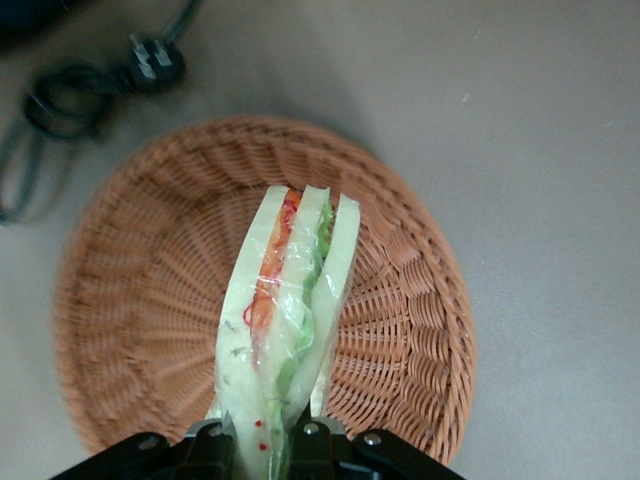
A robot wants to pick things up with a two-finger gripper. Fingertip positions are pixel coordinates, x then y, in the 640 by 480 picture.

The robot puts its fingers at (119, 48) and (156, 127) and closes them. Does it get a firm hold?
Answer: Yes

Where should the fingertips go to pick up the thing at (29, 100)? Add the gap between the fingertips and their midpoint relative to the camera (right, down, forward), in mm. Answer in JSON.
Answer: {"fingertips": [[112, 60], [117, 125]], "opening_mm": 50, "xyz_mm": [-163, -120, 303]}

